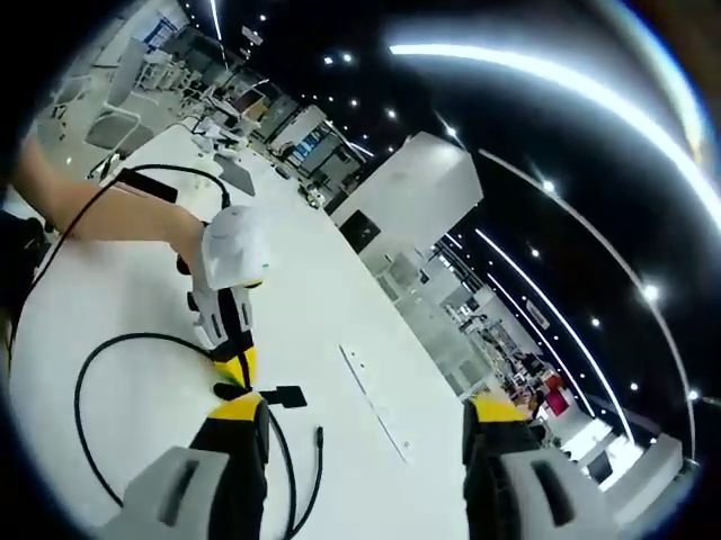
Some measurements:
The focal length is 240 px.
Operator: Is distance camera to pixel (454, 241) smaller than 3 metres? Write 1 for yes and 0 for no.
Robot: 0
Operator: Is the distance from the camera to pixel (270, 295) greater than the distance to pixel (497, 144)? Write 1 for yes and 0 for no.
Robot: 0
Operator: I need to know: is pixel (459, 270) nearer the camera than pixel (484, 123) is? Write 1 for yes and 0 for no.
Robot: 0
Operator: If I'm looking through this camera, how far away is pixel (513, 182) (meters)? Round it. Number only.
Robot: 2.8
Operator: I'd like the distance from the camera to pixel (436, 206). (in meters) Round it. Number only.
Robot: 3.0
